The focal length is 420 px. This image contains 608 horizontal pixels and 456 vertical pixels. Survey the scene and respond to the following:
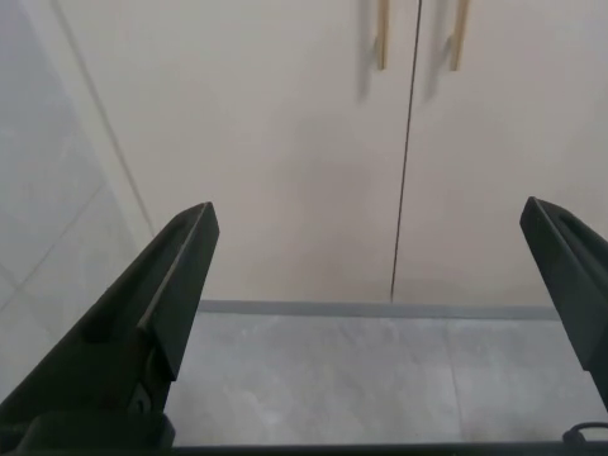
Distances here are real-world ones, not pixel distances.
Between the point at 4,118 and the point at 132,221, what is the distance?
236 mm

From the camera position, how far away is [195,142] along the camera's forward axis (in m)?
0.552

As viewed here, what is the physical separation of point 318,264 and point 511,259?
31.8 cm

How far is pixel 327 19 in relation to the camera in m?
0.431

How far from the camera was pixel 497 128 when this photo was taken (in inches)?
19.45

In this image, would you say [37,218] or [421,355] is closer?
[37,218]

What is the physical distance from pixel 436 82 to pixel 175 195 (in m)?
0.391

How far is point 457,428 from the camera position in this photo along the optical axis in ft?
2.208

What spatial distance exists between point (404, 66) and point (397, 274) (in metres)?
0.360

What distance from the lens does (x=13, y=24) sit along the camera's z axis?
456mm

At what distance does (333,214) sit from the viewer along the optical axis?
0.617 meters

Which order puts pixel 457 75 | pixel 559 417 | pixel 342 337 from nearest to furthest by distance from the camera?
pixel 457 75 → pixel 559 417 → pixel 342 337

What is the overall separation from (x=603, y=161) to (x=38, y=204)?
705 millimetres

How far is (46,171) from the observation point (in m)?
0.509

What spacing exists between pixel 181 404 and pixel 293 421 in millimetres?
202

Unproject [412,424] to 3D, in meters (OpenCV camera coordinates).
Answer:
(0.185, 0.337, 0.685)

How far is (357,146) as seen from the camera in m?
0.532

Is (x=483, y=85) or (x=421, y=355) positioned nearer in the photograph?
(x=483, y=85)

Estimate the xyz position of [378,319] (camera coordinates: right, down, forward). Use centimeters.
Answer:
(15.8, 19.4, 86.4)

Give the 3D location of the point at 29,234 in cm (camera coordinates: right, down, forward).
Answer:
(-30.9, 0.8, 49.2)

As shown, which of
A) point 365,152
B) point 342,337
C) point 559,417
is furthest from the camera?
point 342,337

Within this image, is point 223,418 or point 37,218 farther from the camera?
point 223,418

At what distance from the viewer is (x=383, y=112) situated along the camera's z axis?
1.624 feet
